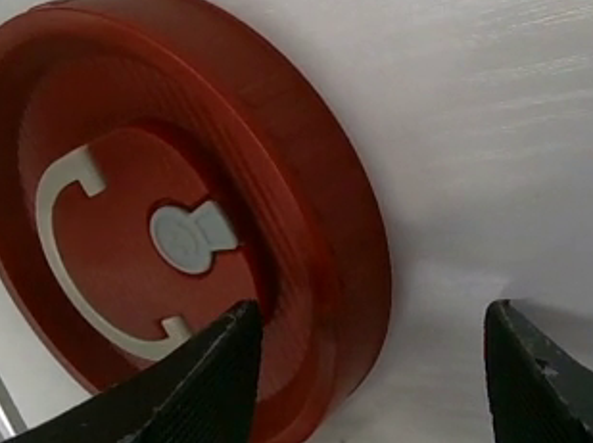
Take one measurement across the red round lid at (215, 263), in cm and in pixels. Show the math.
Physical size ≈ 10.3 cm
Edges: (27, 13), (327, 412)
Apparent size = sqrt((327 - 27)^2 + (412 - 13)^2) = 499 px
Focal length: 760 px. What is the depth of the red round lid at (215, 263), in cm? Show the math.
Distance from the camera = focal length * physical size / apparent size = 760 * 10.3 / 499 = 15.7 cm
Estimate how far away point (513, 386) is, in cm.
11.5
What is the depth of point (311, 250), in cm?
14.2
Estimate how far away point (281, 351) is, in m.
0.17
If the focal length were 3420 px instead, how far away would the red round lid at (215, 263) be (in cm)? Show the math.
Distance from the camera = focal length * physical size / apparent size = 3420 * 10.3 / 499 = 70.6 cm
